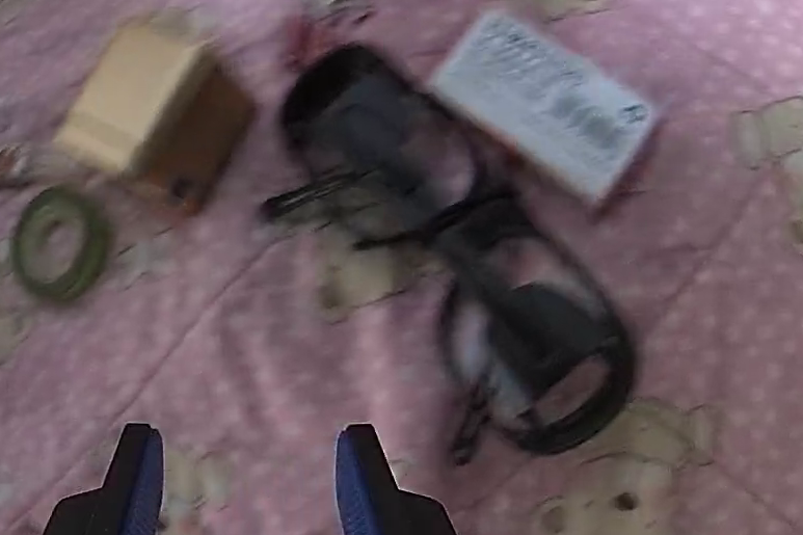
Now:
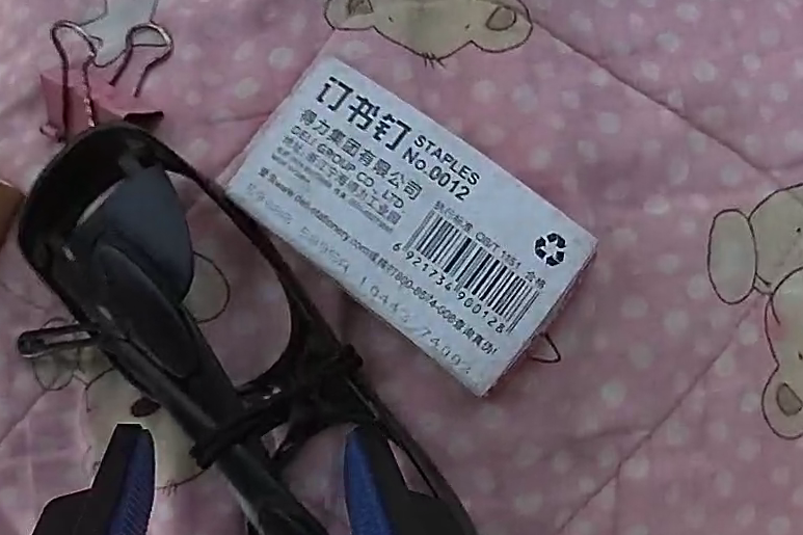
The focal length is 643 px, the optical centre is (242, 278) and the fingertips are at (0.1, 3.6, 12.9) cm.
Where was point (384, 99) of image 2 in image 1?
[527, 33]
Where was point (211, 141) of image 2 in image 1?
[409, 64]
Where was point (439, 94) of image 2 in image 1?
[557, 36]
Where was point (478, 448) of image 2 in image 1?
[597, 253]
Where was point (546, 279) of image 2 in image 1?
[632, 130]
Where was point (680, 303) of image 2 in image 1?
[718, 166]
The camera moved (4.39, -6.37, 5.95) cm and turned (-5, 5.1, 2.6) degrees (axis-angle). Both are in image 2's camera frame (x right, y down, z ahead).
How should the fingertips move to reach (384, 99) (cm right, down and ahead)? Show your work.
In image 1: (527, 33)
Lens distortion: too large to triangulate
Depth by eye ≈ 12.4 cm
Right of the camera ≈ 2.9 cm
Down from the camera ≈ -3.6 cm
Offset = (right, down, depth) − fingertips = (2.9, -3.6, 12.4) − (0.1, 3.6, 12.9) = (2.8, -7.2, -0.5) cm
Is that point where the fingertips would close? no
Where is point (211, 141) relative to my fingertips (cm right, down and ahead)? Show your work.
In image 1: (409, 64)
Lens distortion: too large to triangulate
Depth by eye ≈ 15.5 cm
Right of the camera = (x − centre x) × depth ÷ focal length = (211 − 242) × 15.5 ÷ 643 = -0.7 cm
Down from the camera = (y − centre y) × depth ÷ focal length = (141 − 278) × 15.5 ÷ 643 = -3.3 cm
Offset = (right, down, depth) − fingertips = (-0.7, -3.3, 15.5) − (0.1, 3.6, 12.9) = (-0.8, -6.9, 2.6) cm
Is that point where the fingertips would close? no
